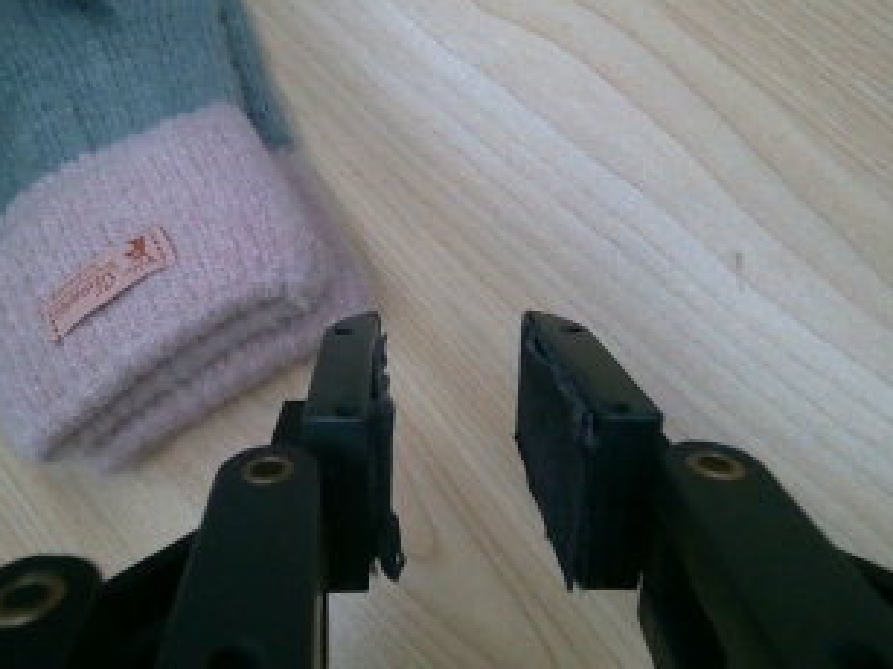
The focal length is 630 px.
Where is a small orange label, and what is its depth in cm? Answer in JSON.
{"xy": [138, 257], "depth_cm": 13.2}
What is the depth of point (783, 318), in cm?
15.2
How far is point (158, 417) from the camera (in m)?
0.144
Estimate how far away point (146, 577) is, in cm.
6.3
